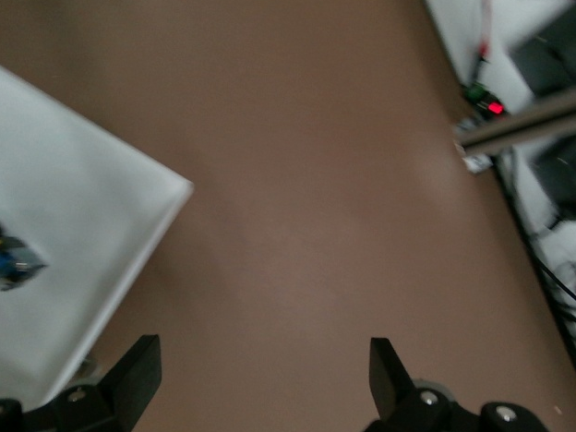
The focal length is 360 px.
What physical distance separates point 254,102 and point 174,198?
0.174 meters

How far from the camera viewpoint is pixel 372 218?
1.614 feet

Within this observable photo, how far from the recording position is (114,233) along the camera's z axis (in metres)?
0.360

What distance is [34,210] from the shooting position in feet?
1.132

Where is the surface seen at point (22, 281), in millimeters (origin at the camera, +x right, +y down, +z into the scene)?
(-245, 60, 330)

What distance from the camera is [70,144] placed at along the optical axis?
13.96 inches

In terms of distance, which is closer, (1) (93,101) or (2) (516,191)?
(1) (93,101)

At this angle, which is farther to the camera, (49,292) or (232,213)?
(232,213)

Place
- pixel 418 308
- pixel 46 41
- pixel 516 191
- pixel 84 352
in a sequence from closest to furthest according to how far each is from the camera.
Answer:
1. pixel 84 352
2. pixel 46 41
3. pixel 418 308
4. pixel 516 191

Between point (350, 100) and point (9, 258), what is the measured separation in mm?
422

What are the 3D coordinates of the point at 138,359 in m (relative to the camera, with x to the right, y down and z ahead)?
(-0.054, 0.052, 0.129)

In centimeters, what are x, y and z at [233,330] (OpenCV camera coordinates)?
(-6.9, 14.5, 45.1)

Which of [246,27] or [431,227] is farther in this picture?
[431,227]

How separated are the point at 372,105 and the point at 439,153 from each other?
0.403ft

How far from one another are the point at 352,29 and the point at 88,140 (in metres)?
0.369

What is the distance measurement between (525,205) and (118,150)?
1.881 ft

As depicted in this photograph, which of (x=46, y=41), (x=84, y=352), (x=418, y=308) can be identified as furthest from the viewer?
(x=418, y=308)

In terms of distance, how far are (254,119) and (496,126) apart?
0.310 m

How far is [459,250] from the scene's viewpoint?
0.519 m

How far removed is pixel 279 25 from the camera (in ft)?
1.548

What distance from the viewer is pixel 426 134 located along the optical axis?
51.2 centimetres

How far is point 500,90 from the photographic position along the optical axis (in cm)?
53.8

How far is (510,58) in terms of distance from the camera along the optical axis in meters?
0.540
